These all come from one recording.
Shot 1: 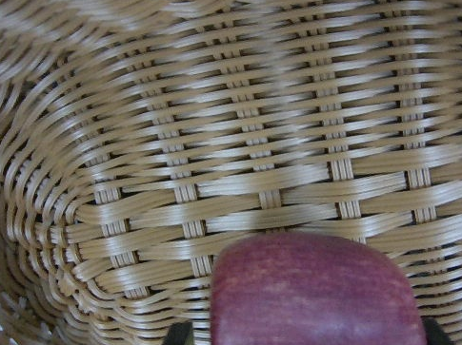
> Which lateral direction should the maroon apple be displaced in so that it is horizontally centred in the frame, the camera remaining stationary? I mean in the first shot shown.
left
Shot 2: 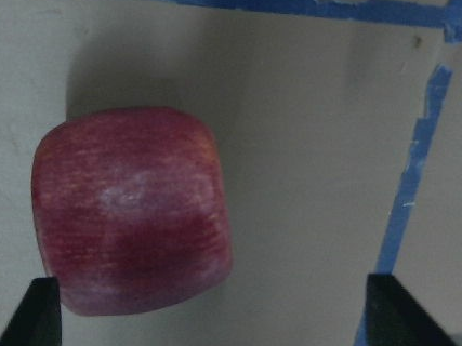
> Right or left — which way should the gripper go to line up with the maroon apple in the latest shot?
left
